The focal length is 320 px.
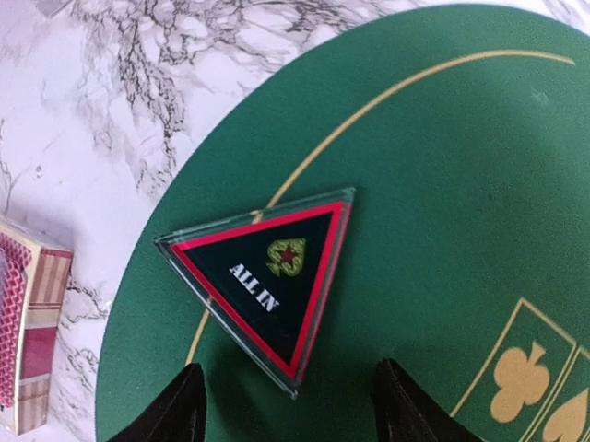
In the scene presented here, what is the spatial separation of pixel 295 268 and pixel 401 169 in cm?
5.2

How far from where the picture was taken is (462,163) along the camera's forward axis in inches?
4.26

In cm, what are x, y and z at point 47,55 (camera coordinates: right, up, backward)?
(-15.0, 10.2, -14.1)

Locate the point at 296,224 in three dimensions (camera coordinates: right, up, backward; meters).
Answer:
(0.003, -0.002, -0.103)

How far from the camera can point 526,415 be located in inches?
3.38

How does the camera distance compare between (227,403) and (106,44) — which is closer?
(227,403)

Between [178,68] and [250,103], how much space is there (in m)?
0.04

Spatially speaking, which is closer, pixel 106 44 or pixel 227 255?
pixel 227 255

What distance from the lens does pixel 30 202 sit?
0.396 feet

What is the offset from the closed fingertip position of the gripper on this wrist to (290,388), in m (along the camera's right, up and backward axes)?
(0.000, -0.003, 0.000)

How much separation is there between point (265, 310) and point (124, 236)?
6.3 cm

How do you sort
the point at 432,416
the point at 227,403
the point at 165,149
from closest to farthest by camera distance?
the point at 432,416 < the point at 227,403 < the point at 165,149

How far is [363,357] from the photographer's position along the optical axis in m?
0.10

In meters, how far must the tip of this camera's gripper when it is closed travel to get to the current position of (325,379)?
0.01

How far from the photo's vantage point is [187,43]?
0.13 meters

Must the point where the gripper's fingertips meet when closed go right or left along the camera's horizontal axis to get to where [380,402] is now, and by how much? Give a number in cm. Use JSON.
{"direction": "right", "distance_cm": 3.0}

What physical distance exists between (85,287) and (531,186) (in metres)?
0.19

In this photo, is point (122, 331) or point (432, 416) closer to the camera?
point (432, 416)

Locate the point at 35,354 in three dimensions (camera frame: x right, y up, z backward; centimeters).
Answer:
(-10.5, -5.6, -9.5)

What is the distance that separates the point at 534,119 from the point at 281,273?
13.1cm

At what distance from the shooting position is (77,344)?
0.348 ft

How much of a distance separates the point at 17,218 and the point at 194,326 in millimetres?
111

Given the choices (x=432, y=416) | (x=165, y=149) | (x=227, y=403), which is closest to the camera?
(x=432, y=416)

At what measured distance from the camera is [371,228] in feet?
0.35

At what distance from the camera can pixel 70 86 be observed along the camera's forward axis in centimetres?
13.2

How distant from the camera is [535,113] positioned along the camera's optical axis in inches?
4.34

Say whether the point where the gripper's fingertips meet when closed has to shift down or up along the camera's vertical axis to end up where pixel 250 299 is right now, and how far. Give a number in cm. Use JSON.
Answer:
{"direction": "up", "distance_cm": 2.6}
